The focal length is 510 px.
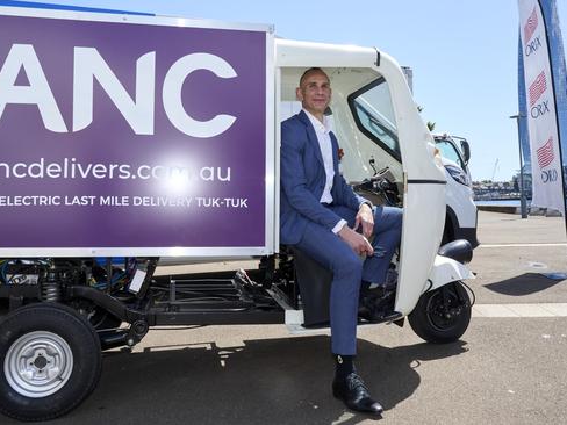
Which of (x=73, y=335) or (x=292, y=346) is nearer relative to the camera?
(x=73, y=335)

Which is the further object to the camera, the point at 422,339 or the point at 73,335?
the point at 422,339

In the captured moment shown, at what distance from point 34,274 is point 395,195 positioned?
2.85 meters

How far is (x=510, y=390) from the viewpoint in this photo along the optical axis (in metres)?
3.53

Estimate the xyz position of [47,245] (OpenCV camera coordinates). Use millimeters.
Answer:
(-1413, 198, 3017)

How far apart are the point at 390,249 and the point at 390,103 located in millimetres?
1076

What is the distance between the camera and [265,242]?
330 centimetres

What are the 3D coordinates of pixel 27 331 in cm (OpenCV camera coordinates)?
(-152, 71, 300)

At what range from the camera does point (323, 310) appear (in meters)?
3.52

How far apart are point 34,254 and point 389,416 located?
7.68ft

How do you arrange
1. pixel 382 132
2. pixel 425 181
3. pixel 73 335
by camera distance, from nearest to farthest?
pixel 73 335 < pixel 425 181 < pixel 382 132

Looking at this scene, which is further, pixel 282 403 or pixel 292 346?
pixel 292 346

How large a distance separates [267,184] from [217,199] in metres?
0.34

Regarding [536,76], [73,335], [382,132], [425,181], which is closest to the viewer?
[73,335]

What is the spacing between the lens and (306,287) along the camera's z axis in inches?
139

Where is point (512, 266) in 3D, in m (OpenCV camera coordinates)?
(4.05, 0.95, 9.22)

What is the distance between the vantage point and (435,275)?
13.7 ft

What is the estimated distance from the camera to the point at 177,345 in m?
4.67

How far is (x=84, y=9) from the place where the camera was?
3.07 meters

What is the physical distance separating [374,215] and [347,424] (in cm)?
149

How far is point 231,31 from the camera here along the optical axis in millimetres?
3250

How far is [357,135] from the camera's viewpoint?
4884 millimetres

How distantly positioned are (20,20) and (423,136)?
277 centimetres
